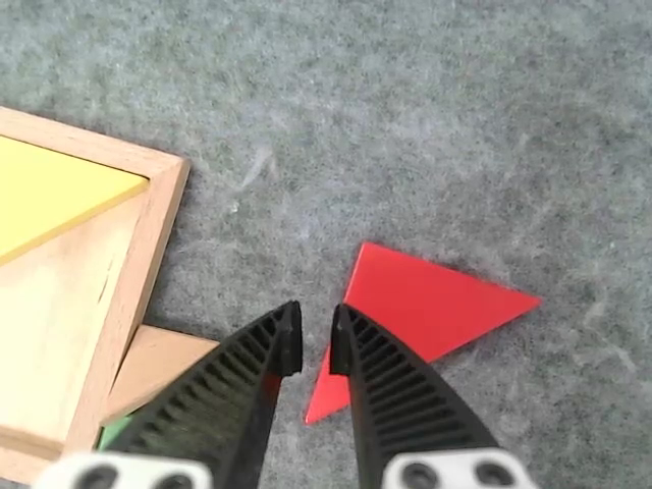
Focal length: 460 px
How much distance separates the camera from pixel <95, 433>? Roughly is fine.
16 cm
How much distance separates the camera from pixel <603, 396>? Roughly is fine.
17 cm
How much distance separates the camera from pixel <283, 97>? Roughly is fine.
18 cm
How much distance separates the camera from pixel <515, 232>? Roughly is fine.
18 cm
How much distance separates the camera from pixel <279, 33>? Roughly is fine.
18 cm
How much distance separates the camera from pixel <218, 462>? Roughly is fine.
8 cm
